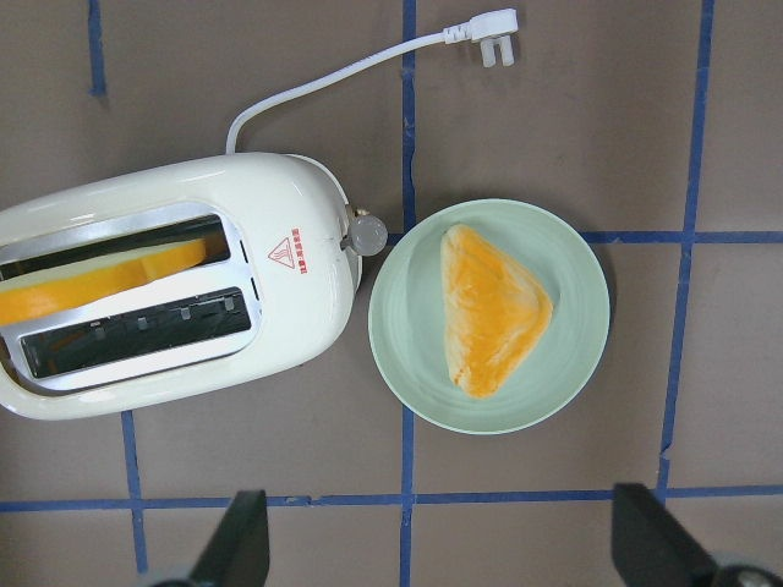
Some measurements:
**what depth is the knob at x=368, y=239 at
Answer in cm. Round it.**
I'd say 34 cm.

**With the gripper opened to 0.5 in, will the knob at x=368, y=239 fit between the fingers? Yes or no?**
No.

